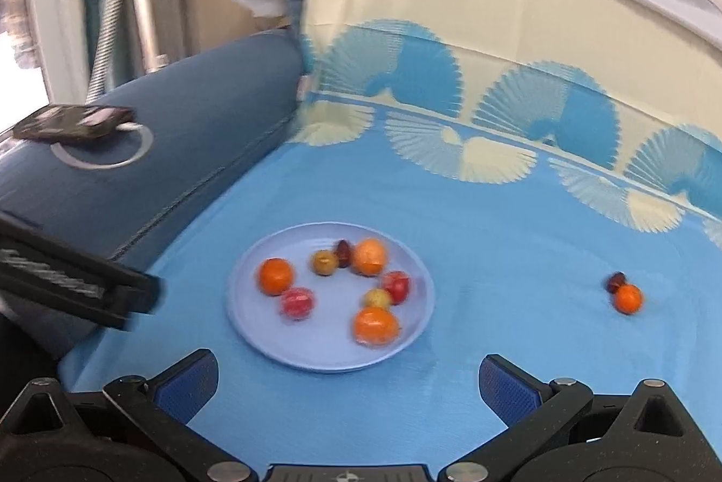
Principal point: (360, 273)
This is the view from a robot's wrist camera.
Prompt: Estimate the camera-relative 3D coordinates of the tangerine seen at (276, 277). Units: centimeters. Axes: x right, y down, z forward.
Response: (-7.4, 1.7, 39.9)

